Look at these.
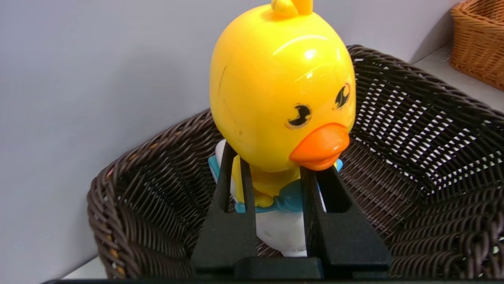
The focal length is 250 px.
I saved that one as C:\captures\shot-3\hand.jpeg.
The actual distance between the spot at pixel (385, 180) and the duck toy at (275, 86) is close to 9 inches.
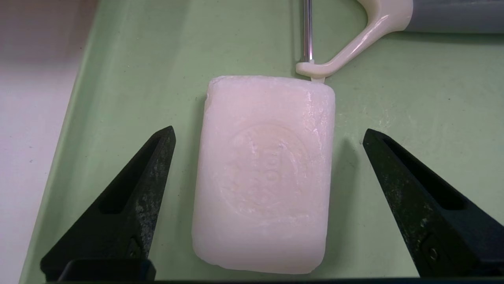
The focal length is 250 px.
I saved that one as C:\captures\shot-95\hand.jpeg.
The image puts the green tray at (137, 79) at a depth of 6 inches.
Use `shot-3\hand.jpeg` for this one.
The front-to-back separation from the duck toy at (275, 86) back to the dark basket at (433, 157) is 6 inches.
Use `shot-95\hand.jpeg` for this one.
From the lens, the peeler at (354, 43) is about 5 inches away.
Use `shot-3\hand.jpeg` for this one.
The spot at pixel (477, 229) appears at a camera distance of 6 inches.
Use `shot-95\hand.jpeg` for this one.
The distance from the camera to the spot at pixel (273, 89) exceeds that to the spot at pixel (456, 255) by 2 inches.
